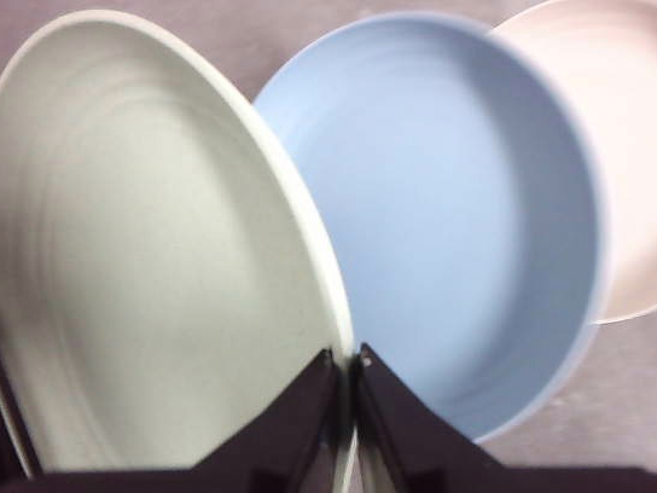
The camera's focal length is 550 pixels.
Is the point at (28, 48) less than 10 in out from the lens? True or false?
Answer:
true
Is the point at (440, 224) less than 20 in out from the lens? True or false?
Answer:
true
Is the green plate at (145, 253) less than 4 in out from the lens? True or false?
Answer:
false
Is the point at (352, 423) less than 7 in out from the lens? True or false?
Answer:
true
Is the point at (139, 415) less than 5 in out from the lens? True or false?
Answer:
false
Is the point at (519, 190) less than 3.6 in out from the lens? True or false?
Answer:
false
